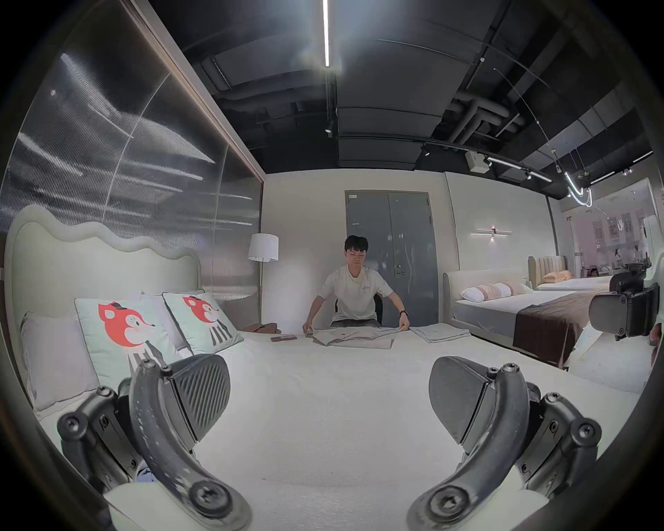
**Question:** How far is the spot at pixel column 266, row 198 from me, looking through this camera? Give it in meters. Number only.
**Answer:** 3.00

**Question:** How far is the spot at pixel column 233, row 289 from me, looking through this camera? Give it in meters. Number only.
**Answer:** 2.09

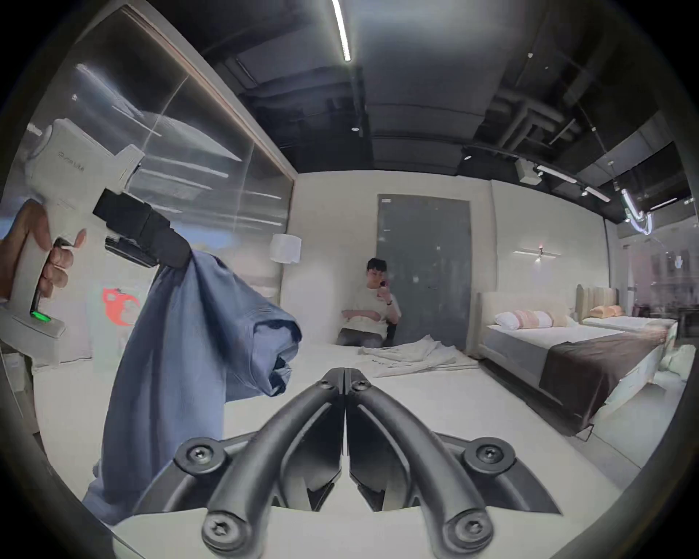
**Question:** How far is the spot at pixel column 382, row 372 from me, looking through this camera? Give it in meters. Number only.
**Answer:** 0.83

**Question:** How far is the spot at pixel column 325, row 201 from me, looking through this camera? Give it in meters. Number only.
**Answer:** 3.00

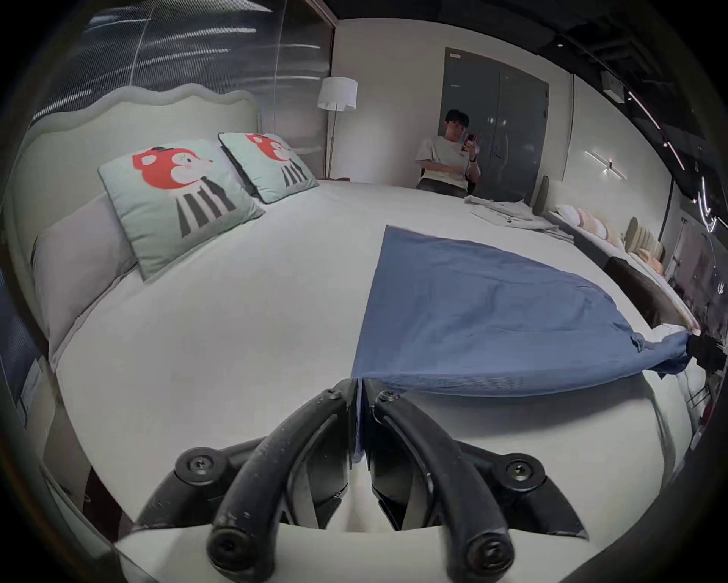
**Question:** How far is the spot at pixel column 504, row 401 from me, looking through this camera? Give it in meters. Number only.
**Answer:** 0.18

**Question:** How far is the spot at pixel column 308, row 286 from me, looking through this camera? Give it in meters. Number only.
**Answer:** 0.32

